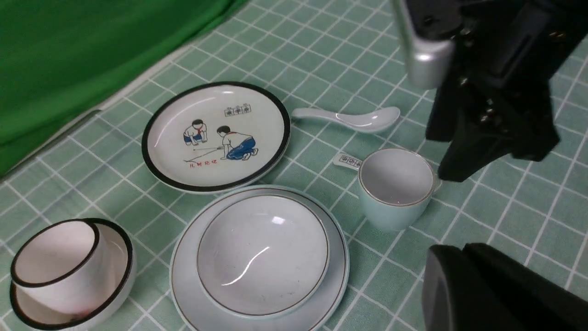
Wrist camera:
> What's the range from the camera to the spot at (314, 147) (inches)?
21.1 inches.
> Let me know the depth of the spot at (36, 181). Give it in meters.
0.524 meters.
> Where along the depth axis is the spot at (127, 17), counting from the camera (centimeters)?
59.7 centimeters.
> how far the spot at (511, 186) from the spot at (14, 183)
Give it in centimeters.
60.6 centimeters.
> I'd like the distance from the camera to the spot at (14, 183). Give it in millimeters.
526 millimeters.
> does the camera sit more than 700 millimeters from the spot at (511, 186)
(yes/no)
No.
